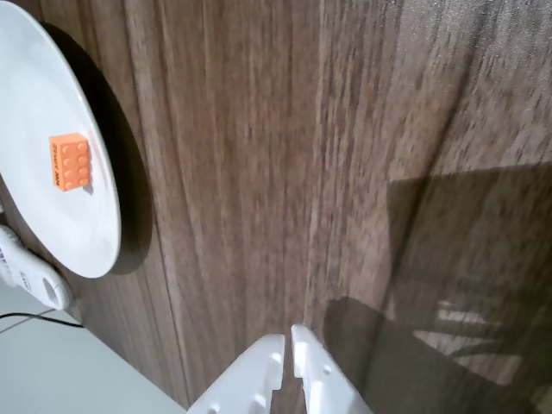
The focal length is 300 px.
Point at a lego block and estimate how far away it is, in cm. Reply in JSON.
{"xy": [69, 162], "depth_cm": 19.2}
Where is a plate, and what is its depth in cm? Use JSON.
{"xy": [44, 95], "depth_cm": 21.6}
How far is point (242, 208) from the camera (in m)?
0.152
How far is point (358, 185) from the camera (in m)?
0.114
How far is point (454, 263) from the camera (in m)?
0.104
